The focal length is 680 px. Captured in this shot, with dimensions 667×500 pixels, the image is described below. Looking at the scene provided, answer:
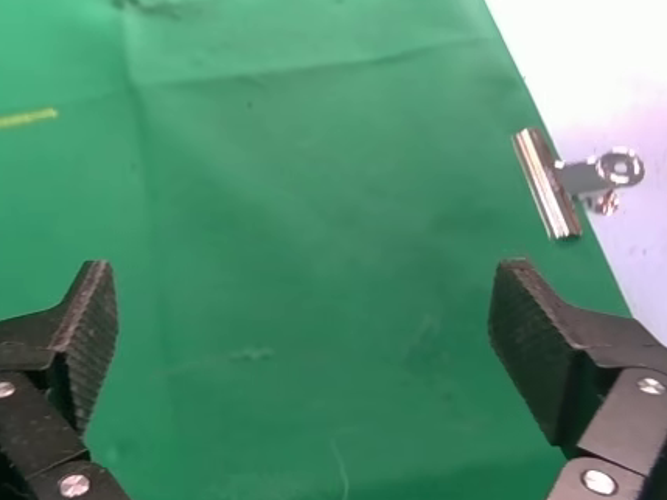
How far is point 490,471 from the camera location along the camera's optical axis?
32.9 cm

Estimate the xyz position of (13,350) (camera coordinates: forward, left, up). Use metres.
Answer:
(0.114, 0.057, -0.018)

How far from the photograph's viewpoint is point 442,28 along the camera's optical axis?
0.467 m

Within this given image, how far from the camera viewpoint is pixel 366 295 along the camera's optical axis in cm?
36.8

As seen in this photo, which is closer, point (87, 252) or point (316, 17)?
point (87, 252)

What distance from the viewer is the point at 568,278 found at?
0.381m

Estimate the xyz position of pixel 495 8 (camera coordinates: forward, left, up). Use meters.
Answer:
(0.484, -0.111, 0.168)

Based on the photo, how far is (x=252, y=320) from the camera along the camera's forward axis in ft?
1.164

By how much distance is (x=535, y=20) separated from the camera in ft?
1.596

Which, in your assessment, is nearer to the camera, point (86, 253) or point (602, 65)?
point (86, 253)

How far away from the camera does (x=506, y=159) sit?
1.373ft

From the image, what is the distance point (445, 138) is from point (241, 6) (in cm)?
16.9

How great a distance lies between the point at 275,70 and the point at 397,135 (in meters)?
0.091

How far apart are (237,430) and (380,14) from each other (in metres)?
0.297

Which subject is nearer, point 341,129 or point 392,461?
point 392,461

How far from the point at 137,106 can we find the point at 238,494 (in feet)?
0.793

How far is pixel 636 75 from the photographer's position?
0.470 meters

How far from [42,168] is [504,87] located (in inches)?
11.50

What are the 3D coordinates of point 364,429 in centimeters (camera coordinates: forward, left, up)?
(33.4, -1.4, -8.8)

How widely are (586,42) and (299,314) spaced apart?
28.7cm

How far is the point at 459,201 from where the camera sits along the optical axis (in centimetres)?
40.2
